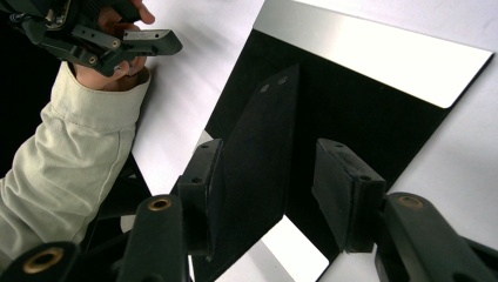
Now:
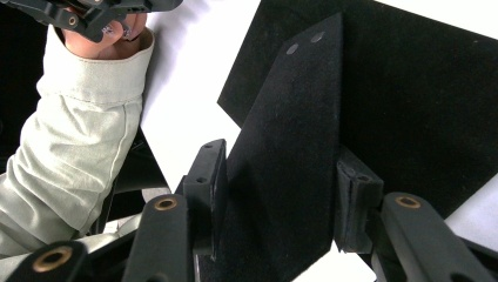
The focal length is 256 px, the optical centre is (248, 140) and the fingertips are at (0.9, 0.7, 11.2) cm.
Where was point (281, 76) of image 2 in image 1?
[255, 108]
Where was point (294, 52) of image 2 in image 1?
[266, 90]
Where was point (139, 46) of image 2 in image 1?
[137, 81]
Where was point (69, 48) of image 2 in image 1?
[80, 81]
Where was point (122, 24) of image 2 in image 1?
[130, 63]
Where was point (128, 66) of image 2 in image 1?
[128, 97]
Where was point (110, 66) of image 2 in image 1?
[113, 96]
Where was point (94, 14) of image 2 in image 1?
[110, 56]
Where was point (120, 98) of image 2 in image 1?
[117, 124]
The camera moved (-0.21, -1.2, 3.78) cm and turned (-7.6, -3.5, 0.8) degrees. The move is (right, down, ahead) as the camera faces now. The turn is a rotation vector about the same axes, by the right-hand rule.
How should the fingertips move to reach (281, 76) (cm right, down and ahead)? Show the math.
Same point in image 1: (255, 108)
Lens distortion: small
Corrected for the turn = (255, 108) rotated by (7.6, 3.5, -0.8) degrees = (270, 72)
Parallax in x = 270 - 281 = -11 px
Pixels from centre = 270 - 248 = 22 px
Depth = (focal length * move right - pixels from centre * move ahead) / parallax = (256 * (-0.21) - 22 * 3.78) / (-11) = (-53.76 - 83.16) / (-11) = -136.92 / (-11) = 12.4 cm
Right of the camera = (x - centre x) * depth / focal length = (281 - 248) * 12.4 / 256 = 1.6 cm
Down from the camera = (y - centre y) * depth / focal length = (76 - 140) * 12.4 / 256 = -3.1 cm
From the fingertips = (right, down, depth) - fingertips = (1.6, -3.1, 12.4) - (0.9, 0.7, 11.2) = (0.7, -3.8, 1.2) cm
Between the fingers? no
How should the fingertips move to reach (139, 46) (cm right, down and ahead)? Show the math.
Same point in image 1: (137, 81)
Lens distortion: small
Corrected for the turn = (137, 81) rotated by (7.6, 3.5, -0.8) degrees = (150, 47)
Parallax in x = 150 - 139 = 11 px
Pixels from centre = 150 - 248 = -98 px
Depth = (focal length * move right - pixels from centre * move ahead) / parallax = (256 * (-0.21) - (-98) * 3.78) / 11 = (-53.76 - (-370.44)) / 11 = 316.68 / 11 = 28.8 cm
Right of the camera: about -12.4 cm
Down from the camera: about -10.7 cm
From the fingertips = (right, down, depth) - fingertips = (-12.4, -10.7, 28.8) - (0.9, 0.7, 11.2) = (-13.3, -11.4, 17.6) cm
Between the fingers? no
